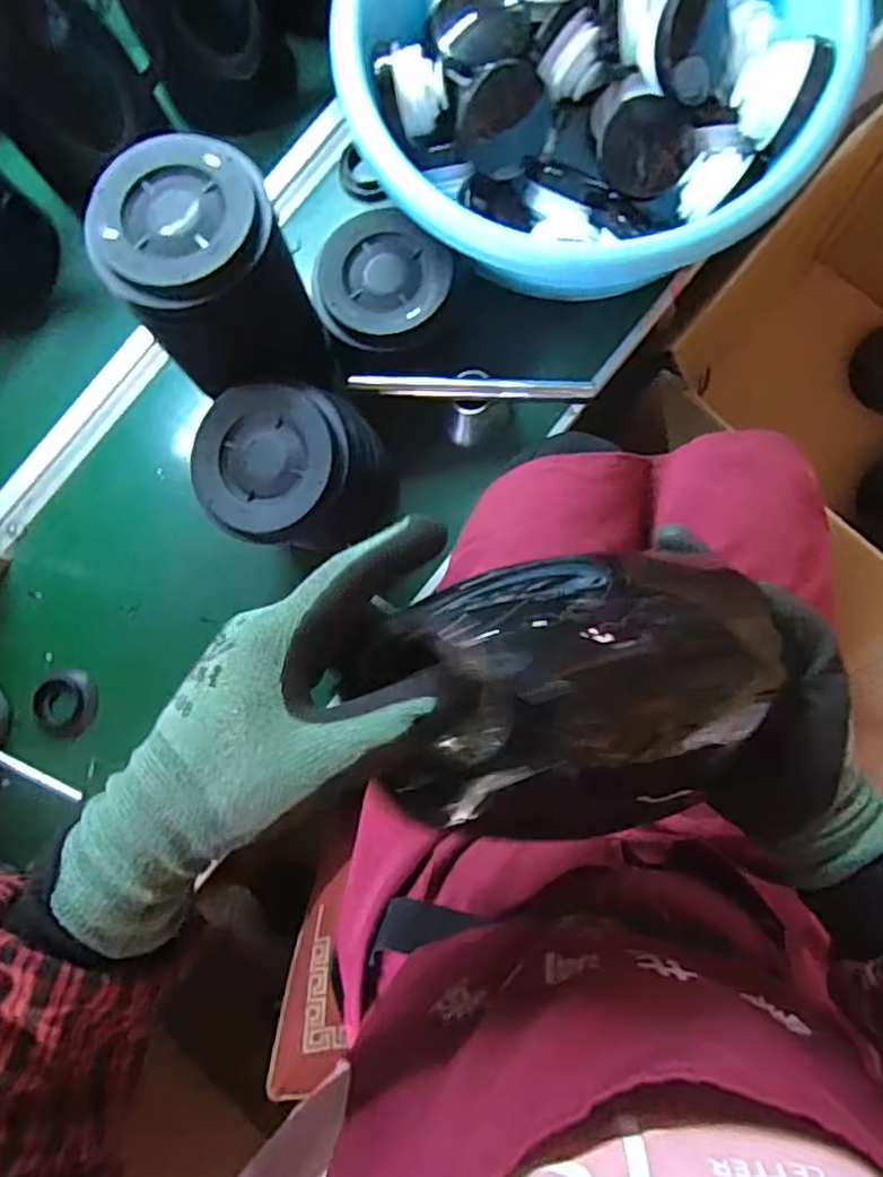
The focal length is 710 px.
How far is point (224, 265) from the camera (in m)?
0.468
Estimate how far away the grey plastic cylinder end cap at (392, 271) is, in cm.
55.3
